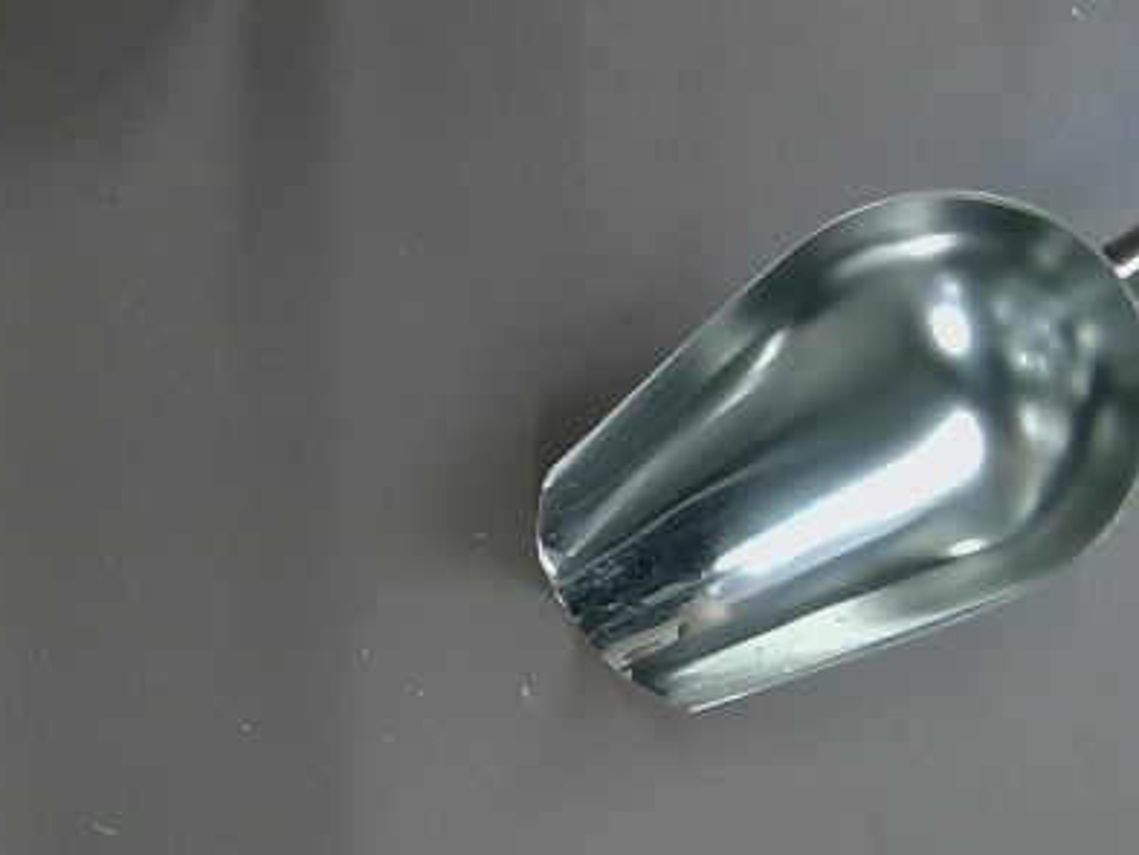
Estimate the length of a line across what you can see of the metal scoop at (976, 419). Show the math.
True size ≈ 9.7 cm
Endpoints: (895, 198), (1036, 581)
Size in pixels = √((1036 - 895)² + (581 - 198)²) = 408 px
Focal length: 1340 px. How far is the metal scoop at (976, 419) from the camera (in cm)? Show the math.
Distance = focal length × true size / size in pixels = 1340 × 9.7 / 408 = 31.9 cm
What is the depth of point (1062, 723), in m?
0.347
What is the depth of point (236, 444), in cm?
35.5
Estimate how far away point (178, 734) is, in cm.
35.7
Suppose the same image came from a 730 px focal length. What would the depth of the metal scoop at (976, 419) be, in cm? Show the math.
Distance = focal length × true size / size in pixels = 730 × 9.7 / 408 = 17.4 cm
